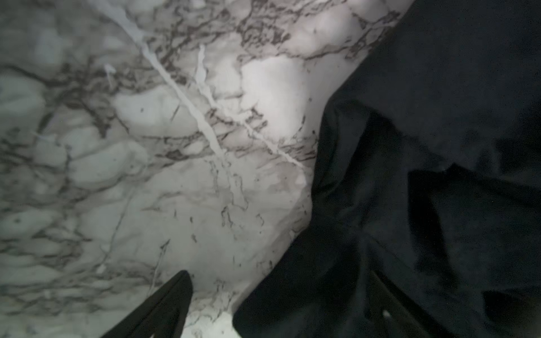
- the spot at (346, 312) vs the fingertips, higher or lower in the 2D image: Lower.
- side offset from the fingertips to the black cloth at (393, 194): Right by 7 cm.
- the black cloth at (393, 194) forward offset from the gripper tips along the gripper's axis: 3 cm.
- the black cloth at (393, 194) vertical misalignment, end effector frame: Up by 3 cm.
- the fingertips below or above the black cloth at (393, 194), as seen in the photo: Below.
